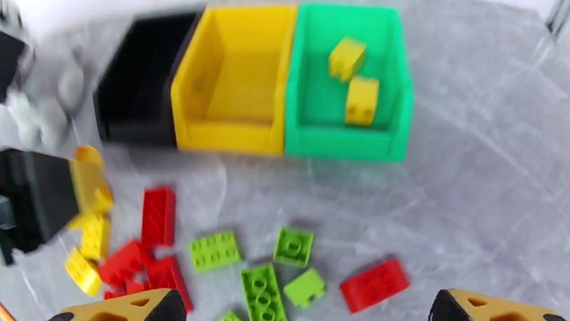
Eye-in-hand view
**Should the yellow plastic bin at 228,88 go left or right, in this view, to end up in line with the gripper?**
right

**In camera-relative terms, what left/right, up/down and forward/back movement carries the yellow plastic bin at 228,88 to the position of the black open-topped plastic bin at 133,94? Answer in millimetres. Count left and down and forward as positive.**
(+142, +2, -3)

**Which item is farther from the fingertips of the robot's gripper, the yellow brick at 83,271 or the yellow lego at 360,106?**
yellow brick

